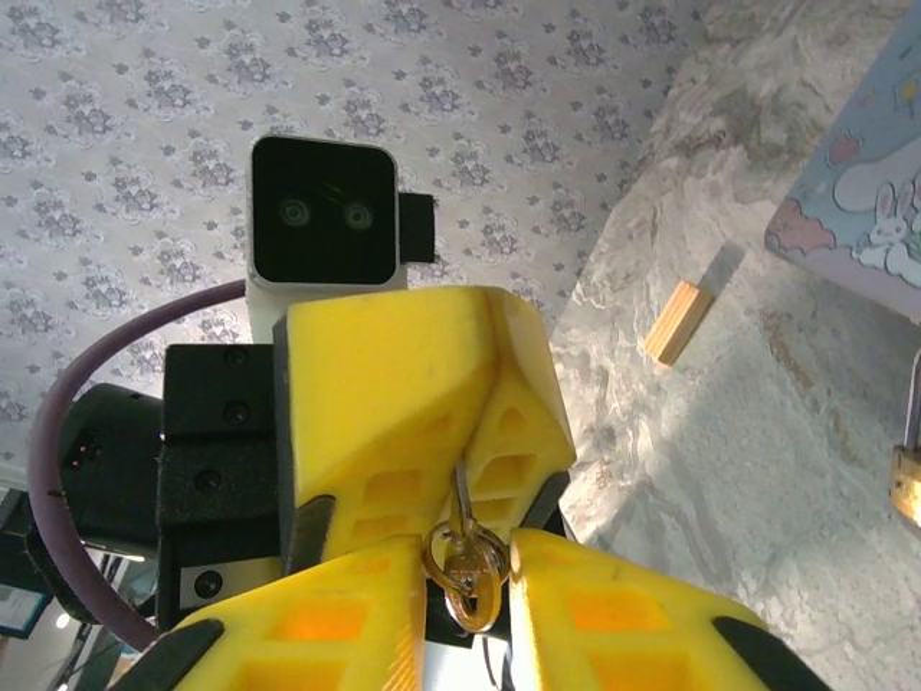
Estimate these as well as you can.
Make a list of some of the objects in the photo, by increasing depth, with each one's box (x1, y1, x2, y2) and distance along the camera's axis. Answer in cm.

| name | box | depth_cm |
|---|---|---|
| blue bunny box | [764, 1, 921, 321] | 21.9 |
| wooden block | [643, 281, 714, 366] | 40.5 |

